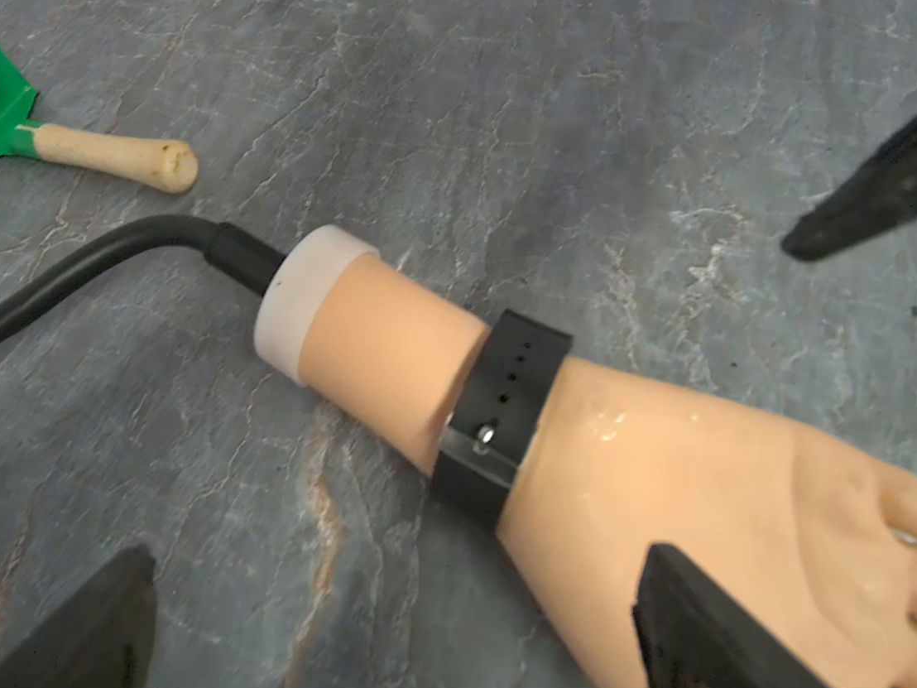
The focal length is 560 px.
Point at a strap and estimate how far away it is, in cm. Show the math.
Position in the image: (491, 426)
Opposite edges: (456, 403), (533, 435)
Apparent size = √((533 − 456)² + (435 − 403)²) = 83 px
Actual size ≈ 2.0 cm
Depth = focal length × actual size / apparent size = 560 × 2.0 / 83 = 13.5 cm
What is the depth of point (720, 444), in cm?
14.3
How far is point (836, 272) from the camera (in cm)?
20.9
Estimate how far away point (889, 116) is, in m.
0.241
